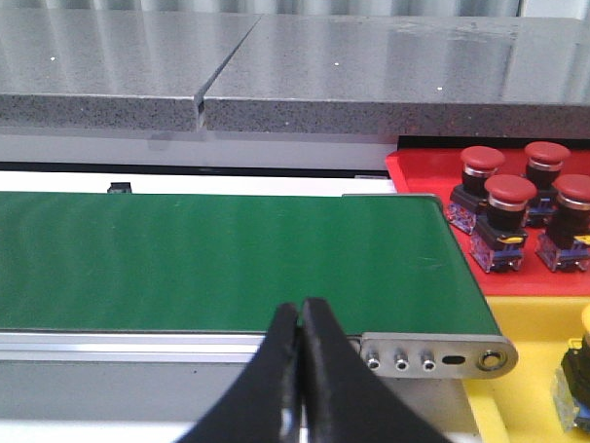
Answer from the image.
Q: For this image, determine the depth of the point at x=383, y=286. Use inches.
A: 11.3 inches or so.
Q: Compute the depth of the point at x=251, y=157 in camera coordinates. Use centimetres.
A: Depth: 55.9 centimetres.
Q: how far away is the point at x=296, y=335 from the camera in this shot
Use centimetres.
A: The camera is 9.5 centimetres from the point at x=296, y=335.
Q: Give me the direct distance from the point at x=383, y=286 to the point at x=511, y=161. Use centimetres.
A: About 33.0 centimetres, straight-line.
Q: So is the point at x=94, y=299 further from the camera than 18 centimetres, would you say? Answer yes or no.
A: yes
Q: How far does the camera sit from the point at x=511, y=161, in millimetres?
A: Close to 536 millimetres.
